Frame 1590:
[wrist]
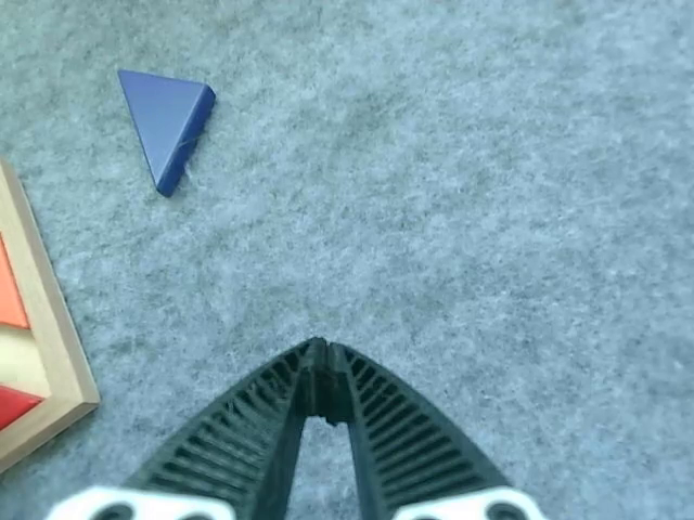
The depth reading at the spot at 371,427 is 9 cm.
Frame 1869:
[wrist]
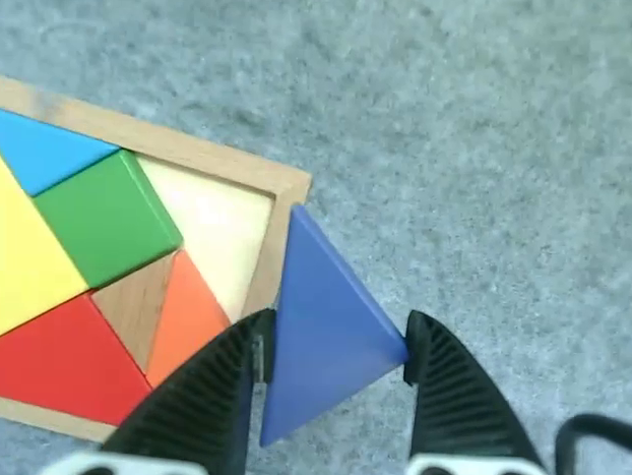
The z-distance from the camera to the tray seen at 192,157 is 15 cm.
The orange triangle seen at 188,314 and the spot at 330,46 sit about 10 cm from each other.
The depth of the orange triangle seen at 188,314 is 16 cm.
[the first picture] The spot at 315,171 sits 18 cm from the camera.
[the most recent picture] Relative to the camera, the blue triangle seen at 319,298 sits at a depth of 11 cm.
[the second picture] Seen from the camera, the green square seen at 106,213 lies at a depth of 15 cm.
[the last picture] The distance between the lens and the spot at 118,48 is 15 cm.
